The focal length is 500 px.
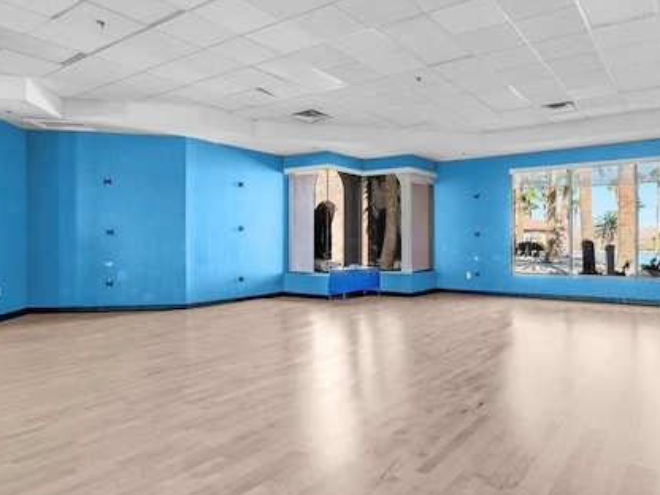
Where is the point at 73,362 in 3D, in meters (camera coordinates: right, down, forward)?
(-2.52, 1.13, 5.40)

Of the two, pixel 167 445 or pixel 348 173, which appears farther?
pixel 348 173

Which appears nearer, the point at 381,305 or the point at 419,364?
the point at 419,364

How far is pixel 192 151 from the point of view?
30.1ft

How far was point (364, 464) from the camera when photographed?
2774 millimetres

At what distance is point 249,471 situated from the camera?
2757 mm

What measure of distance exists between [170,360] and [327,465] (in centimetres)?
300

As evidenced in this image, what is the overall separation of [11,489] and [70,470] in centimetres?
26

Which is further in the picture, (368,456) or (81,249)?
(81,249)

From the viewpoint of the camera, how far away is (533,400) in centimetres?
366

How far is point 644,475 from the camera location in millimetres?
2461

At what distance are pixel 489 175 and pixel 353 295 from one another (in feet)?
12.9

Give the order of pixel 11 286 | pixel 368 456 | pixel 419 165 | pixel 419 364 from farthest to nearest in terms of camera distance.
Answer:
pixel 419 165 > pixel 11 286 > pixel 419 364 > pixel 368 456

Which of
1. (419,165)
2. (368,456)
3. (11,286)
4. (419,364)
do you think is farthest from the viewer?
(419,165)

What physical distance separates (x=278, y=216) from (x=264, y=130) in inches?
92.9

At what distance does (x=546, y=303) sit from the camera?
8.92 m

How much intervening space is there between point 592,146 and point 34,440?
935 centimetres

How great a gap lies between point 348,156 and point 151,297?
4713 mm

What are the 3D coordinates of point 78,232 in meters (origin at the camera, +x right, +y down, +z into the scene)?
(-4.15, -0.28, 8.91)

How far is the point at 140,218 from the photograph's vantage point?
357 inches

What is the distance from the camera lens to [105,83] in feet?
22.9

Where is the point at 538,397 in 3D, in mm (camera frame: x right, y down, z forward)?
(1607, 1148, 3727)

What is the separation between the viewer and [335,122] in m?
8.94
